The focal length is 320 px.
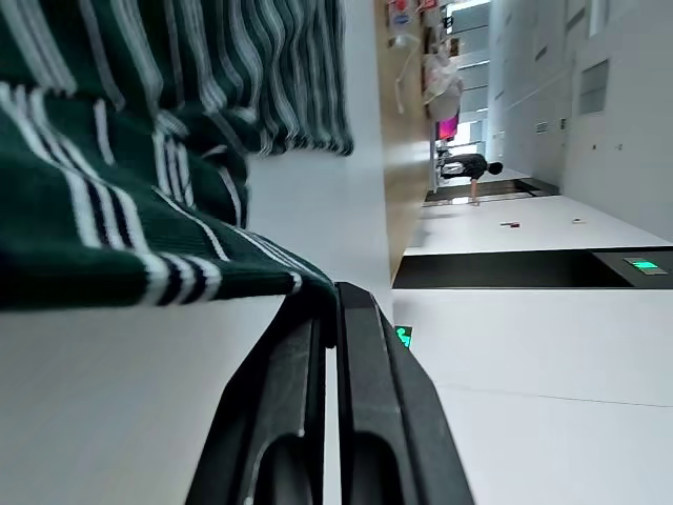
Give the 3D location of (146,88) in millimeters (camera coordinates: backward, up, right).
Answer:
(-124, 72, -73)

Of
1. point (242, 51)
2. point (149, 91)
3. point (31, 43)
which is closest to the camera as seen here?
point (31, 43)

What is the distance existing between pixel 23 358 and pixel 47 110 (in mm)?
80

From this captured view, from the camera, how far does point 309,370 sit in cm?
6.3

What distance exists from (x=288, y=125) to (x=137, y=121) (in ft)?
0.422

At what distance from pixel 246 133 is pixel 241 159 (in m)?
0.015

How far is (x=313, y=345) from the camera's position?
6.8 centimetres

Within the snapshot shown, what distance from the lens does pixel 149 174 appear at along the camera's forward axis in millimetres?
123

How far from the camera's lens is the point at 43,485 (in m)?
0.110

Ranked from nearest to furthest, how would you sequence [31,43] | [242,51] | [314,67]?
[31,43], [242,51], [314,67]

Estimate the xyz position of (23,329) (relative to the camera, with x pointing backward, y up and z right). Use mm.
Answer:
(-106, -19, -104)

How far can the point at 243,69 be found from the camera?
0.180 m

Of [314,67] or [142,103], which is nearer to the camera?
[142,103]

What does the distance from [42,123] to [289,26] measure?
19.5cm

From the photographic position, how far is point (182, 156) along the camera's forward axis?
13.8 centimetres

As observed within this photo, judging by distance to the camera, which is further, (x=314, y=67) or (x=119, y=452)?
(x=314, y=67)

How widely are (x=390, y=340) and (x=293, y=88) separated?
24.3 centimetres

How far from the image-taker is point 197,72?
0.147 meters

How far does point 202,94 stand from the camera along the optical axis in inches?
5.94

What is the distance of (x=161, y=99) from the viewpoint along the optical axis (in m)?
0.132

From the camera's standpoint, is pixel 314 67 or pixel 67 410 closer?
pixel 67 410

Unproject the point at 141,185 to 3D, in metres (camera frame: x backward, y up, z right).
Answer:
(-0.115, 0.031, -0.069)
